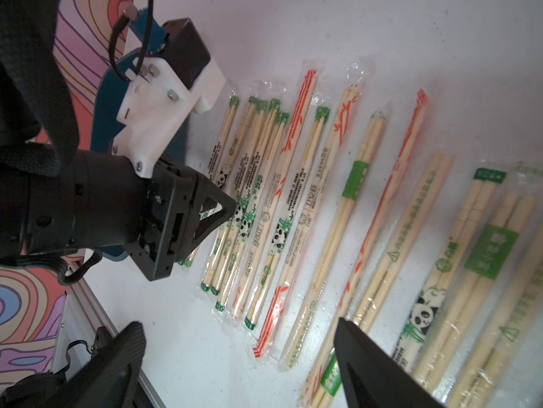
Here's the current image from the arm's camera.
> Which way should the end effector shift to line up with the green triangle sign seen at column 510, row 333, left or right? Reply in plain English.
The side of the gripper that the green triangle sign seen at column 510, row 333 is on is the right.
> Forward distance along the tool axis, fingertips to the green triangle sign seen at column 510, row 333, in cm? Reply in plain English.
Looking down the gripper's axis, the fingertips are behind the green triangle sign seen at column 510, row 333 by 2.0 cm.
